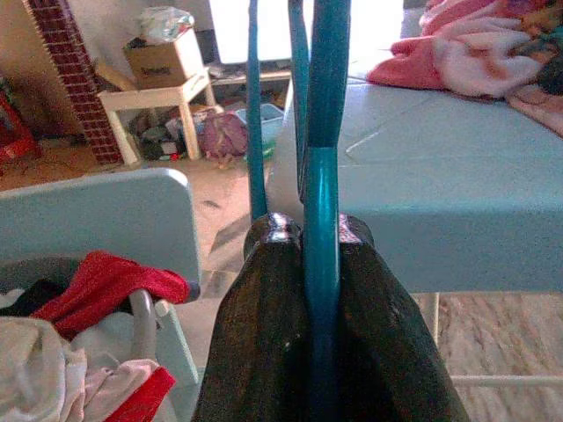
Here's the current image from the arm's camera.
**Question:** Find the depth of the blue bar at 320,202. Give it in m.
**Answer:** Somewhere near 0.070 m.

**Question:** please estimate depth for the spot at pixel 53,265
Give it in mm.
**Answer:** Roughly 387 mm.

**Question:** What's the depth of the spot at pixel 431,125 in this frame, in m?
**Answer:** It's about 0.192 m away.

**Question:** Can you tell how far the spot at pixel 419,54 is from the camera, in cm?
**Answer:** It's 23.8 cm away.

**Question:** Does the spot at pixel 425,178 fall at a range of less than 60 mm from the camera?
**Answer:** nope

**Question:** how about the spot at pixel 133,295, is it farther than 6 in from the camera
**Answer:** yep

